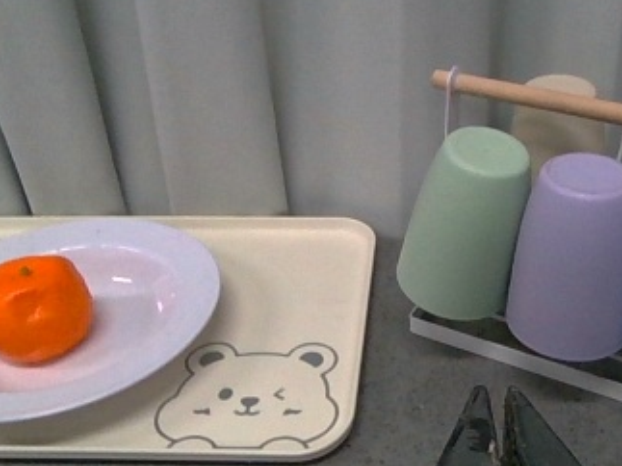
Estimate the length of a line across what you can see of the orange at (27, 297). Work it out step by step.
Actual size ≈ 7.2 cm
Edge pixels: (15, 260), (48, 361)
Size in the image = √((48 - 15)² + (361 - 260)²) = 106 px
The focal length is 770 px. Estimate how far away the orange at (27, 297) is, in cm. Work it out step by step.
Depth = focal length · actual size / size in the image = 770 · 7.2 / 106 = 52.3 cm
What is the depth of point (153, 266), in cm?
60.2
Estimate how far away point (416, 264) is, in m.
0.491
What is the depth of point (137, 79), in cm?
62.2
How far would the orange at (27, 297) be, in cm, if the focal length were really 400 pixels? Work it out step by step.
Depth = focal length · actual size / size in the image = 400 · 7.2 / 106 = 27.2 cm
